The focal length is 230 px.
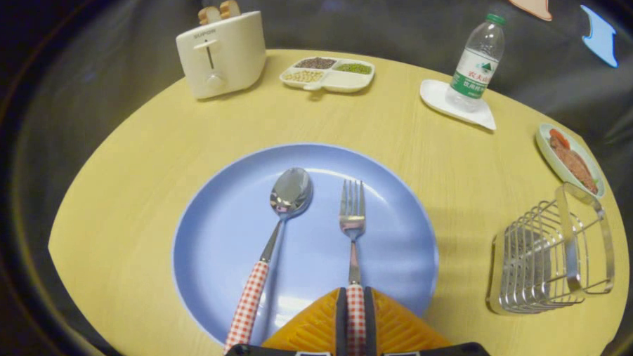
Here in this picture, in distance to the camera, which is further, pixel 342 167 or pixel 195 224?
pixel 342 167

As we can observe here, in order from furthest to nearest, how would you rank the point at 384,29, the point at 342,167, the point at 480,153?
the point at 384,29 → the point at 480,153 → the point at 342,167

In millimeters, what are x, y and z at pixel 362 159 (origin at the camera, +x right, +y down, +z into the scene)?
(43, -21, 217)

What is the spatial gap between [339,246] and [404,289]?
68 mm

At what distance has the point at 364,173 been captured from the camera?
0.720 feet

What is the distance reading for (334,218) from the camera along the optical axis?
203mm

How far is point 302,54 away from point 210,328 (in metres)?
0.62

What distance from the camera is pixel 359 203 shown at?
0.671ft

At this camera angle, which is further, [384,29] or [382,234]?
[384,29]

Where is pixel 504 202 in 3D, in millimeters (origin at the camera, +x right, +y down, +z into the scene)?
(225, 29, 210)

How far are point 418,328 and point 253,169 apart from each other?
20.6 cm

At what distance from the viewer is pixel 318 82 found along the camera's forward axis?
35.0 cm

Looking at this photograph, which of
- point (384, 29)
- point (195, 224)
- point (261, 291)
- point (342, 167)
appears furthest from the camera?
point (384, 29)

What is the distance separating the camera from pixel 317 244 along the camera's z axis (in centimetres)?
18.7

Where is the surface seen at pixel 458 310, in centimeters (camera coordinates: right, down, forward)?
(11.9, 13.2, 13.9)

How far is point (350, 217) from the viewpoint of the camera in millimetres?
195

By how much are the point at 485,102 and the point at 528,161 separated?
0.549 feet

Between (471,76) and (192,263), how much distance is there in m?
0.45

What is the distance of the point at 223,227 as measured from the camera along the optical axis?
196 millimetres

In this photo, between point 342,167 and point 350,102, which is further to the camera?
point 350,102

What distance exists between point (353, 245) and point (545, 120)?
627mm

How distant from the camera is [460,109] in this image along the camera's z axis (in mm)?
328

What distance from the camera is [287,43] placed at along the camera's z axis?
584mm
